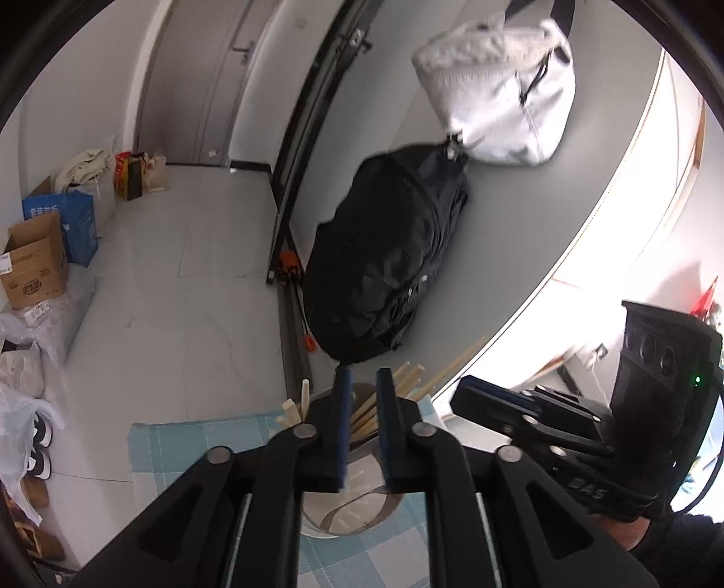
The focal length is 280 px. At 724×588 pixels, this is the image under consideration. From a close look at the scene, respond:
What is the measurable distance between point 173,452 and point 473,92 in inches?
21.70

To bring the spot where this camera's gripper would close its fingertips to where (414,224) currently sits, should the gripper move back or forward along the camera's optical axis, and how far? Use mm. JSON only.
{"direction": "forward", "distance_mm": 270}

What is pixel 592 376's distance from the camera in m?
1.279

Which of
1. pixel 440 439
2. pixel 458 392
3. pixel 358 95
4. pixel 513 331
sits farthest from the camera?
pixel 358 95

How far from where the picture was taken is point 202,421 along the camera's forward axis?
0.283 meters

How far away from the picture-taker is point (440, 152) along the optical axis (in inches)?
17.01

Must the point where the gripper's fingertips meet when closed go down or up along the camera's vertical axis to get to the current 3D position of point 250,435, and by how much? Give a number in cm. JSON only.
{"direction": "down", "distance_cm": 12.0}

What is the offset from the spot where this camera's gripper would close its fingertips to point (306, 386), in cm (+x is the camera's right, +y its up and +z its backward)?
(-3.0, -0.7, -1.6)

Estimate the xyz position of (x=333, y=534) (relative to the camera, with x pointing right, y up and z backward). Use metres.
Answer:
(-0.022, -0.177, -0.166)

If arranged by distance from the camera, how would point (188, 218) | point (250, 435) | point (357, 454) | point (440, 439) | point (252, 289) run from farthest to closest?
point (188, 218) > point (252, 289) > point (250, 435) > point (357, 454) > point (440, 439)

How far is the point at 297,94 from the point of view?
163.7 cm

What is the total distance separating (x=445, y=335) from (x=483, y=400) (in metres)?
0.388

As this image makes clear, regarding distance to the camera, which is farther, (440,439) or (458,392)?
(458,392)

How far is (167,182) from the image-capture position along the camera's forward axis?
4.504 feet

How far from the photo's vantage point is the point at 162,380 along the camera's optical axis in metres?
0.653

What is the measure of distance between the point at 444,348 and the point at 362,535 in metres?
0.365

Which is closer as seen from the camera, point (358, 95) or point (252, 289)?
point (358, 95)

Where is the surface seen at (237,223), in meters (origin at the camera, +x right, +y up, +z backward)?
(-0.671, 0.467, -1.364)

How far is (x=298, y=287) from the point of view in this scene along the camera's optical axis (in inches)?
44.11

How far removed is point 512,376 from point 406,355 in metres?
0.478

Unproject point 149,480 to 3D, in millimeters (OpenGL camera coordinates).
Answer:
(-234, -189, -196)

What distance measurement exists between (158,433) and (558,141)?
2.163ft

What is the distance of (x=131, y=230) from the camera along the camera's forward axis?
0.990 meters

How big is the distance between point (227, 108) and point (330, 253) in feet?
6.438

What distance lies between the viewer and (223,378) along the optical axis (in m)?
0.756

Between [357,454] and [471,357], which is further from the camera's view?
[471,357]

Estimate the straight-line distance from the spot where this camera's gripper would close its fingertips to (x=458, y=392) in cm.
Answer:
6.0
